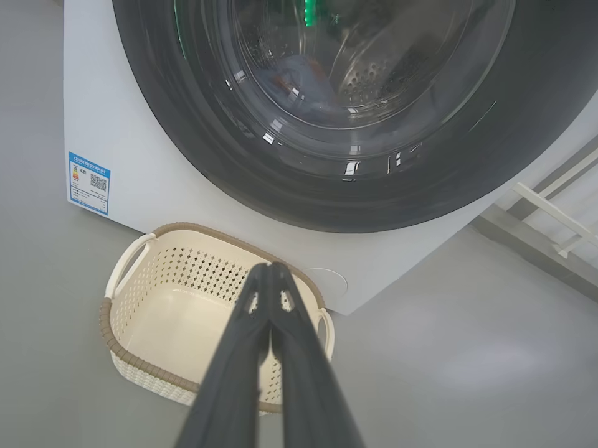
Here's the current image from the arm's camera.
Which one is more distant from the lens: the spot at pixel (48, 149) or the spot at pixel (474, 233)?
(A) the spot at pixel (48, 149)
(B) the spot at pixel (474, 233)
(B) the spot at pixel (474, 233)

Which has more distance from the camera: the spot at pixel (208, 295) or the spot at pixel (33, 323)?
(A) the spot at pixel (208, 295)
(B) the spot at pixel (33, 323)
(A) the spot at pixel (208, 295)

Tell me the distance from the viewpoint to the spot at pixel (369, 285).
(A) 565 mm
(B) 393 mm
(A) 565 mm

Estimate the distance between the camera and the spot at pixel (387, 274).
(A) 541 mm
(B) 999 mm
(A) 541 mm

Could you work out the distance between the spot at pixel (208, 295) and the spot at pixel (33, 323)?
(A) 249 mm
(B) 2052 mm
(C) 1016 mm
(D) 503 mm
(A) 249 mm

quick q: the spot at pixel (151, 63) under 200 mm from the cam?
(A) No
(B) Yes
(A) No

